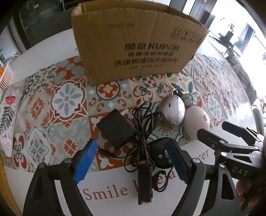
### how about the black stick at (x=144, y=184), is it farther than 5.4 centimeters from the camera
a) Yes
b) No
a

### Give me the range from the camera to the black power adapter at (x=114, y=128).
a) 14.8 centimeters
b) 24.7 centimeters
a

### Please tell me whether the metallic egg-shaped case at (x=173, y=109) or the cardboard box at (x=133, y=45) is farther from the camera.
a) the cardboard box
b) the metallic egg-shaped case
b

### Which has the larger depth value, the surface at (x=190, y=102) or the surface at (x=96, y=194)?
a) the surface at (x=190, y=102)
b) the surface at (x=96, y=194)
a

### Depth of the surface at (x=112, y=123) from the viewer?
a) 49.7 centimeters
b) 90.4 centimeters
c) 15.0 centimeters
d) 27.3 centimeters
c

### Roughly how far is the black stick at (x=144, y=184) from the metallic egg-shaped case at (x=173, y=109) in the actual scene?
a) 13.1 centimeters
b) 8.3 centimeters
c) 20.5 centimeters
a

